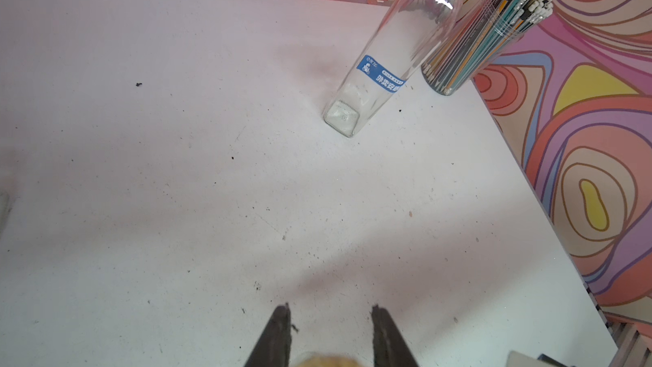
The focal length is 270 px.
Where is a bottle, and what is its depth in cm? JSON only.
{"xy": [418, 21], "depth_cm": 24.7}
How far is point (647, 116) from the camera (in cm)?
44.0
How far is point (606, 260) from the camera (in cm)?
51.8
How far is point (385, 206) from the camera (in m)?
0.372
